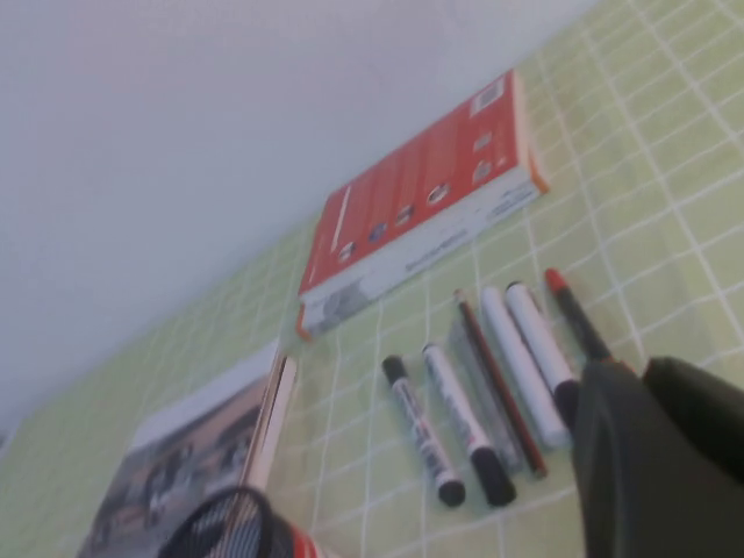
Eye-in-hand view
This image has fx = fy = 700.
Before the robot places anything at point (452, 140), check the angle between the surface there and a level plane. 1°.
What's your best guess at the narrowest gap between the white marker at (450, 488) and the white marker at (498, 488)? 1 cm.
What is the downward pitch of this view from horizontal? 26°.
